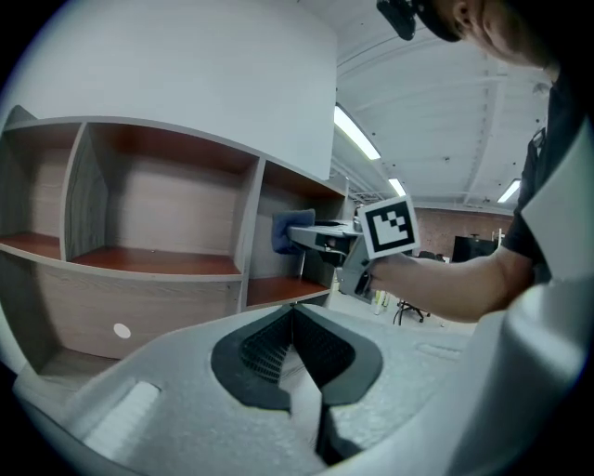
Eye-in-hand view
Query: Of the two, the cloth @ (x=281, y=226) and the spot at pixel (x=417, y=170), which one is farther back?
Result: spot at pixel (x=417, y=170)
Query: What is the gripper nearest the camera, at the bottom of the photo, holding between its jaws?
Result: It is not holding anything.
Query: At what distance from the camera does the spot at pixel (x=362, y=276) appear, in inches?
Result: 7.8
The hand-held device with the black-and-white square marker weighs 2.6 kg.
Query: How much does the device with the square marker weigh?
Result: 2.6 kg
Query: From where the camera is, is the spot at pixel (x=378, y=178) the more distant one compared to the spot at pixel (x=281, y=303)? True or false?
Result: True
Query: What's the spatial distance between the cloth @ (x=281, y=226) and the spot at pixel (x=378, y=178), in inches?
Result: 160.3
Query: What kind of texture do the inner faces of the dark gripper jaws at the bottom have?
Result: Ridged
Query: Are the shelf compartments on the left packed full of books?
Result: No, they are empty.
